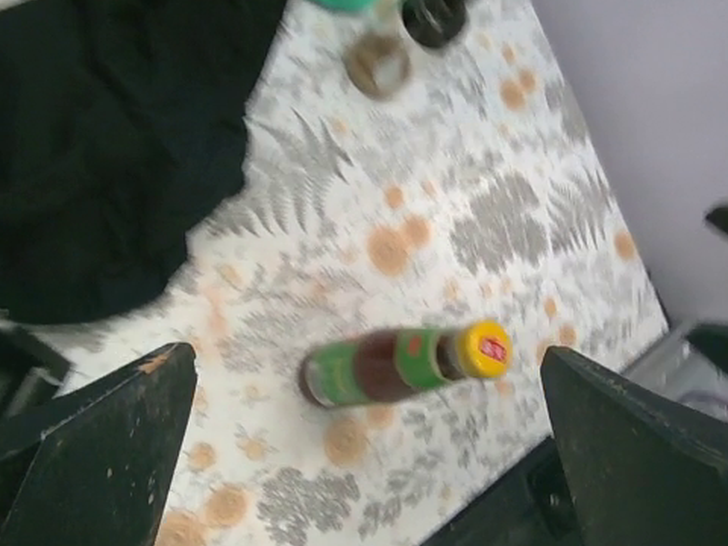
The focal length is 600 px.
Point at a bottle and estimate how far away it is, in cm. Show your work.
Position in the image: (390, 364)
Edges: (401, 328), (408, 397)
Size in the image = sqrt((408 - 401)^2 + (397 - 328)^2) = 69 px
Physical size ≈ 4.4 cm
Depth = focal length * physical size / size in the image = 600 * 4.4 / 69 = 38.3 cm
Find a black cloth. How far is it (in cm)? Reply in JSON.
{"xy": [73, 132], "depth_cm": 34.3}
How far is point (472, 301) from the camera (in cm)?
58.5
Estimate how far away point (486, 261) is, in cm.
60.6
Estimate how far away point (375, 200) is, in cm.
54.6
